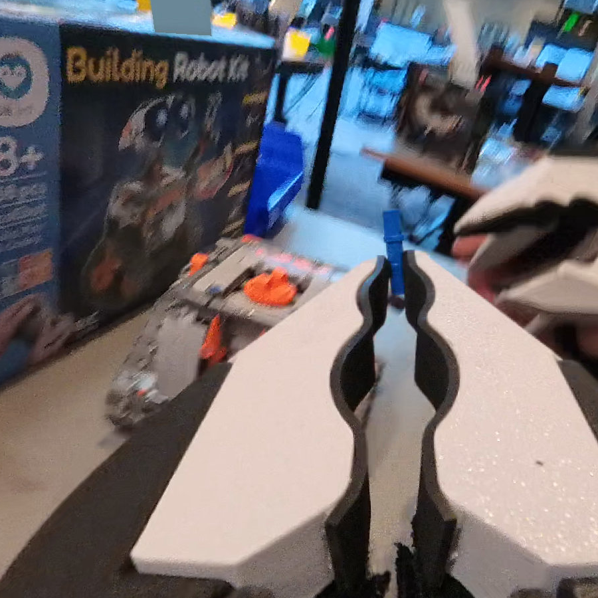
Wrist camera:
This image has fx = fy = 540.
Prompt: From this vantage point, how far off is the spot at x=26, y=236?
Response: 361 millimeters.

Prompt: For this image, determine the depth of the spot at x=373, y=285.
Response: 119 millimeters.

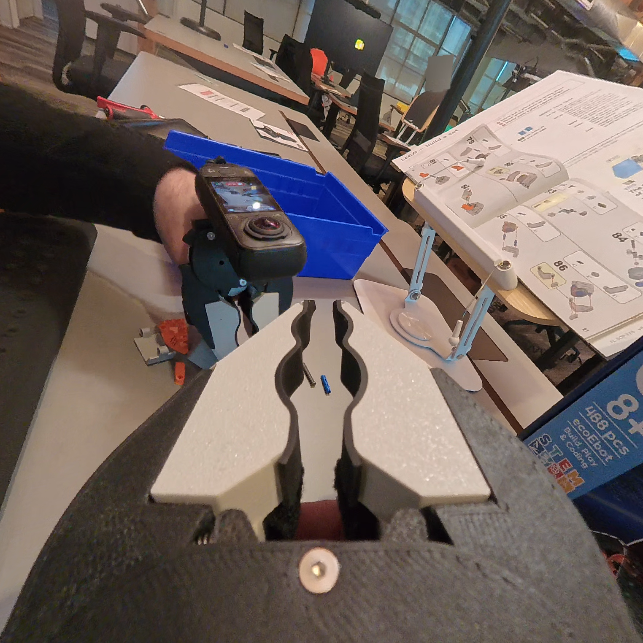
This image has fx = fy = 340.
Prompt: From this vantage point, how far off is the spot at x=537, y=252?
Response: 349 millimeters.

Prompt: For this image, determine the depth of the spot at x=505, y=160.
Response: 460 millimeters.

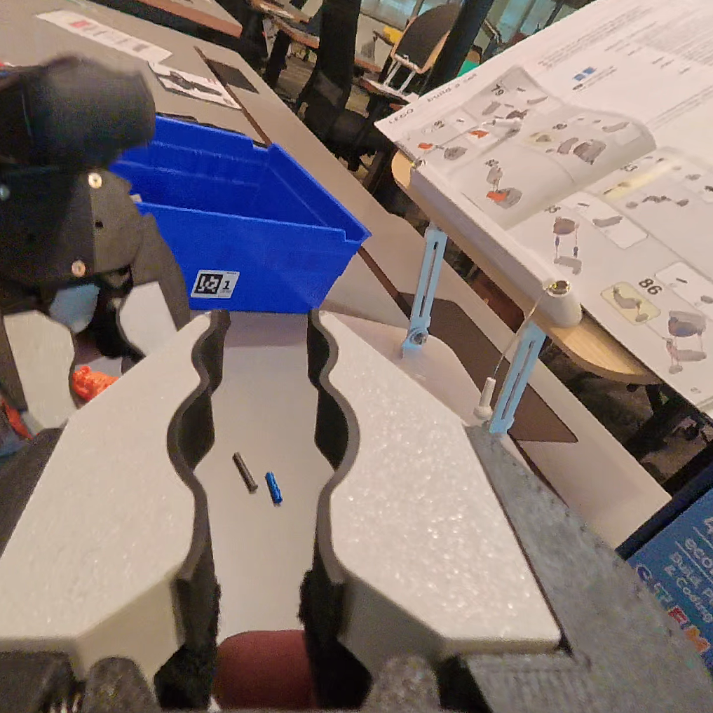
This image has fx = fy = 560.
Prompt: From this vantage point, how far off is the spot at x=428, y=670?
Response: 61 millimeters.

Prompt: For this image, determine the depth of the spot at x=402, y=332.
Response: 638 millimeters.

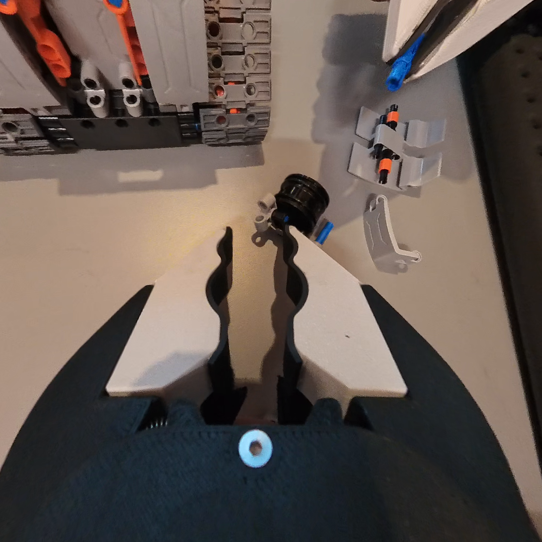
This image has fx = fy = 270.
Prompt: From this vantage point, how far off is the spot at x=261, y=325?
Response: 161 millimeters.

Prompt: For this image, determine the depth of the spot at x=111, y=190.
Response: 156 millimeters.

